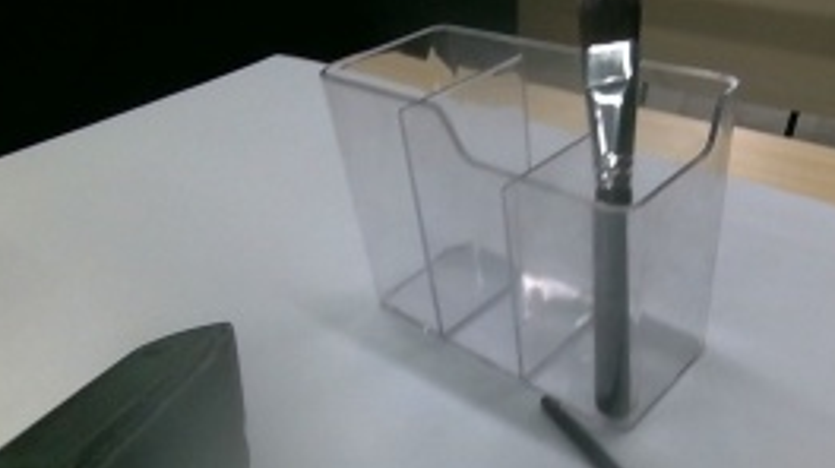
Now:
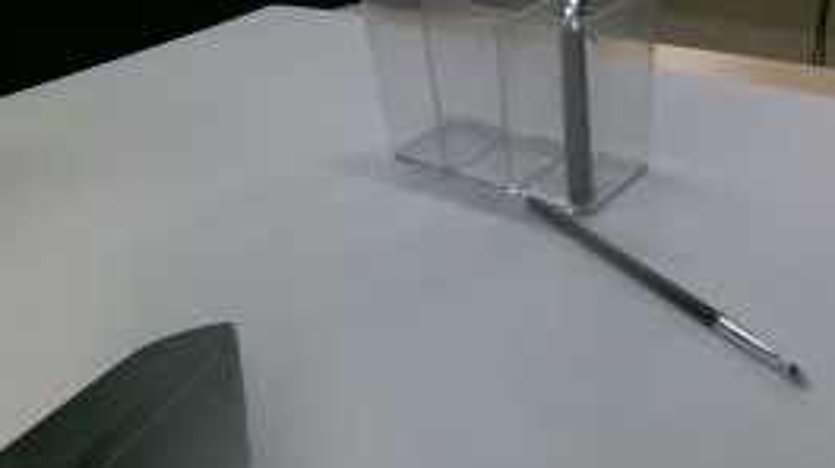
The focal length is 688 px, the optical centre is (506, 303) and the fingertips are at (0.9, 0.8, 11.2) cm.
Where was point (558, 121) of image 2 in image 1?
[585, 284]
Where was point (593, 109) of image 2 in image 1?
[634, 302]
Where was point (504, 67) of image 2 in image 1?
[512, 216]
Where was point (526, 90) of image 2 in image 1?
[541, 239]
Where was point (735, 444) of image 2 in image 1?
out of view
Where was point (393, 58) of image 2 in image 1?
[374, 197]
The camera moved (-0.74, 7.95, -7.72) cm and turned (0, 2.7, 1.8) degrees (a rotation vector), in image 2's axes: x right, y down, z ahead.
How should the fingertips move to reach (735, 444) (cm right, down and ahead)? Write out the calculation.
In image 1: out of view, so can't triangulate
Depth by eye ≈ 19.8 cm
Right of the camera = (x - centre x) · depth / focal length = (735 - 506) · 19.8 / 688 = 6.6 cm
Down from the camera = (y - centre y) · depth / focal length = (444 - 303) · 19.8 / 688 = 4.1 cm
Offset = (right, down, depth) - fingertips = (6.6, 4.1, 19.8) - (0.9, 0.8, 11.2) = (5.7, 3.3, 8.6) cm
Between the fingers? no
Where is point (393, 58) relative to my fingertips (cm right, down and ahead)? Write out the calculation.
In image 1: (374, 197)
Lens distortion: small
Without the rotation = (374, 197) rotated by (0, -2.7, -1.8) degrees = (337, 201)
Shift in y = 201 - 58 = 143 px
Pixels from centre = 201 - 303 = -102 px
Depth = (focal length · move down - pixels from centre · move ahead) / shift = (688 · 7.95 - (-102) · (-7.72)) / 143 = (5469.6 - 787.44) / 143 = 4682.16 / 143 = 32.7 cm
Right of the camera = (x - centre x) · depth / focal length = (393 - 506) · 32.7 / 688 = -5.4 cm
Down from the camera = (y - centre y) · depth / focal length = (58 - 303) · 32.7 / 688 = -11.6 cm
Offset = (right, down, depth) - fingertips = (-5.4, -11.6, 32.7) - (0.9, 0.8, 11.2) = (-6.3, -12.4, 21.5) cm
Between the fingers? no
